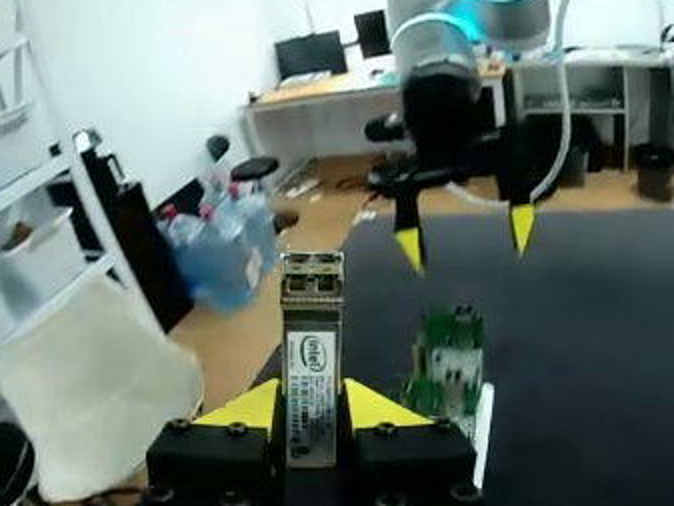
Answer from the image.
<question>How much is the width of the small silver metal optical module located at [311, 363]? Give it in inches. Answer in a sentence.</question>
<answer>The small silver metal optical module located at [311, 363] has a width of 0.6 in.</answer>
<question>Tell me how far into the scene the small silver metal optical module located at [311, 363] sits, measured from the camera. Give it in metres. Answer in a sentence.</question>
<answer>From where the picture was taken, the small silver metal optical module located at [311, 363] is about 0.112 m away.</answer>
